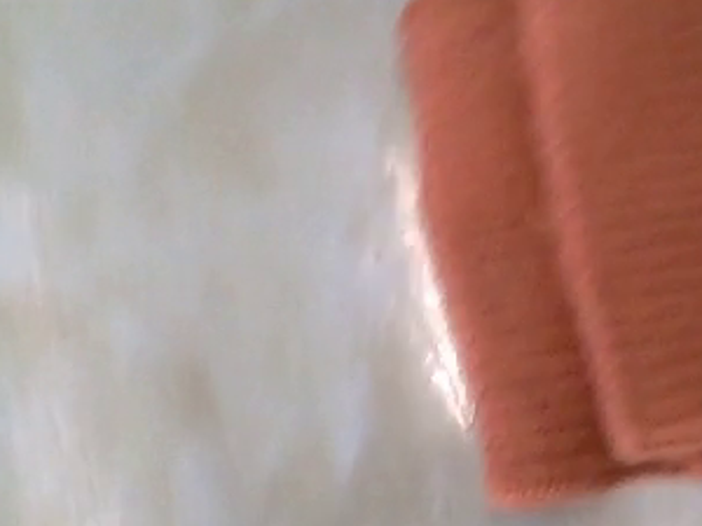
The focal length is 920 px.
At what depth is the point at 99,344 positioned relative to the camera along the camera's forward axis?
5.77 inches

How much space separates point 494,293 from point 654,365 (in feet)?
0.081

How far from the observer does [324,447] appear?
0.456 feet

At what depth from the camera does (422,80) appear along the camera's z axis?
0.141m

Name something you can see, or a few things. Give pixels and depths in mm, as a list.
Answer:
- orange cuff (609,204): 127 mm

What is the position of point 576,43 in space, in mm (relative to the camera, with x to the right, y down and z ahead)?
(33, -32, 132)

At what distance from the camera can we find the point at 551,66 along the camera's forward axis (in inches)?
5.17

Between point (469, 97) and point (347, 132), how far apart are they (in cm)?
2.4

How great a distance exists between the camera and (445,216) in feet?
0.445

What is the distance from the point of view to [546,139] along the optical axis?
0.428 feet

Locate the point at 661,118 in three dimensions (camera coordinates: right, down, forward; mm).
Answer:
(45, -21, 130)

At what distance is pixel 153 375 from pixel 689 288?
0.080 meters

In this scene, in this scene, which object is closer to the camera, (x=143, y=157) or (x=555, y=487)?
(x=555, y=487)

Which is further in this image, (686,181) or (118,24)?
(118,24)

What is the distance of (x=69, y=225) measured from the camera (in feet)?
0.498

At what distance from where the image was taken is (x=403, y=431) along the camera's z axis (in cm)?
13.9
